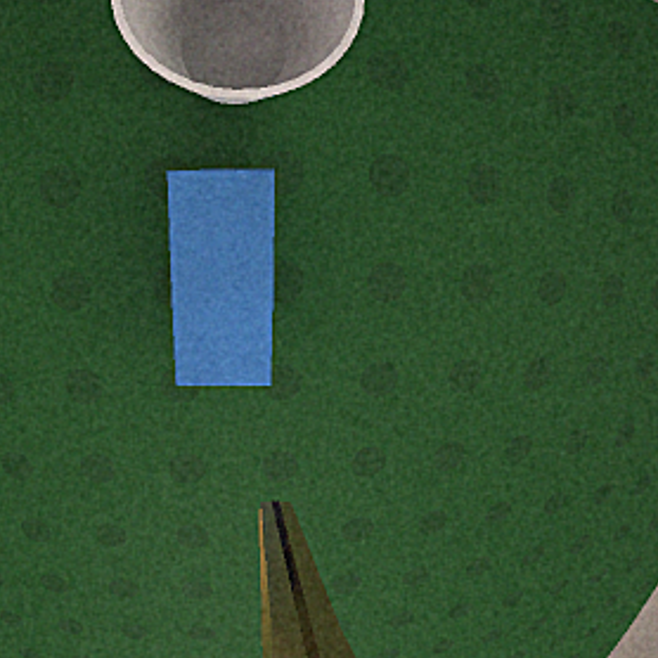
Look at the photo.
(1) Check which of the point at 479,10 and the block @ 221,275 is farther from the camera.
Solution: the point at 479,10
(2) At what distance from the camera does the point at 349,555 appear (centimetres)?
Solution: 31.7 centimeters
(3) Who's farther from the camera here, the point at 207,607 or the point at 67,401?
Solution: the point at 207,607
